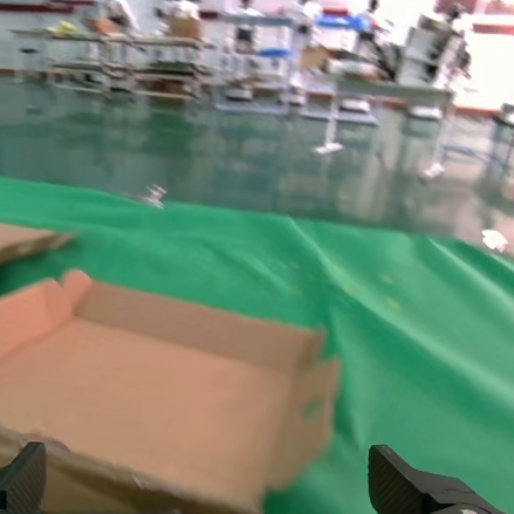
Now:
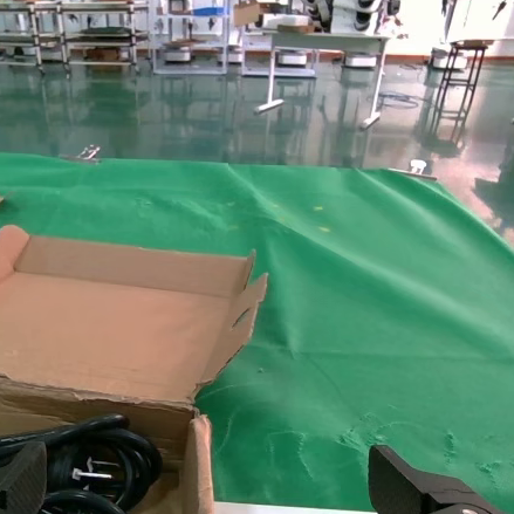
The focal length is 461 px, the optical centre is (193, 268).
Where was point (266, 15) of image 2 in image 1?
[332, 61]
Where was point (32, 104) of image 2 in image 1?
[94, 128]
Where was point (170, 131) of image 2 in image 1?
[224, 165]
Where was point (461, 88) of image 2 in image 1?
out of view
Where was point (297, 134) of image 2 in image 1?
[352, 178]
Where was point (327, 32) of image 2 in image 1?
[393, 81]
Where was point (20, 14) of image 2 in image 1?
[93, 44]
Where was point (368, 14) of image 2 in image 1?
[436, 66]
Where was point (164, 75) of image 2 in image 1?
[224, 110]
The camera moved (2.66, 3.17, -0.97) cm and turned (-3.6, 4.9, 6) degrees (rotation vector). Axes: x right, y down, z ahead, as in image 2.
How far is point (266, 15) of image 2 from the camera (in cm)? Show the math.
Match in image 1: (332, 61)
Lens distortion: small
Corrected for the turn = (332, 61) rotated by (3.6, -4.9, -6) degrees = (270, 18)
Disparity in x = 270 - 266 = 4 px, too small to triangulate
Estimated depth ≈ 302.3 cm
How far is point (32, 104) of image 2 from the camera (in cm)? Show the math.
Match in image 1: (94, 128)
Lens distortion: small
Corrected for the turn = (94, 128) rotated by (3.6, -4.9, -6) degrees = (33, 106)
Disparity in y = 106 - 104 = 2 px, too small to triangulate
Estimated depth ≈ 354.6 cm
